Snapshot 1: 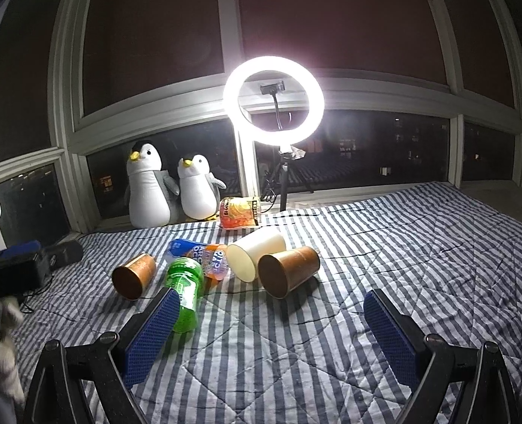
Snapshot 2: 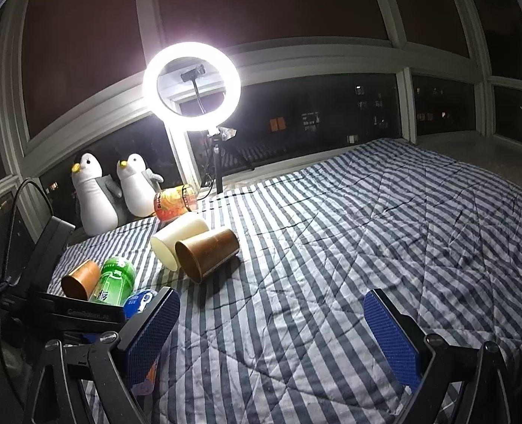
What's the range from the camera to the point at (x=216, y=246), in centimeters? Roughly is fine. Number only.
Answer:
33
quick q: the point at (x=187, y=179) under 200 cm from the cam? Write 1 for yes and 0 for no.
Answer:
1
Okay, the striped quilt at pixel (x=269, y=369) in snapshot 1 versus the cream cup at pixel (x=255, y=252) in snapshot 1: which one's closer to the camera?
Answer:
striped quilt
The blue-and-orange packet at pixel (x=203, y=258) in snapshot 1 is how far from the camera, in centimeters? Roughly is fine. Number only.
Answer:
38
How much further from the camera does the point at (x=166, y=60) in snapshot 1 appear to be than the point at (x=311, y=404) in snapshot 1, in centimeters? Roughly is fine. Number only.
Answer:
43
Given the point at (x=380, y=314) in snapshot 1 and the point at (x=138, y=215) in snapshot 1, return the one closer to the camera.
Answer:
point at (x=380, y=314) in snapshot 1
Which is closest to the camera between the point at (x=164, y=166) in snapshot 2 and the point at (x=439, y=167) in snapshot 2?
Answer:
point at (x=439, y=167) in snapshot 2
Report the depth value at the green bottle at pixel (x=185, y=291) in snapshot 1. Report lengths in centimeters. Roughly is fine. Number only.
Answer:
30
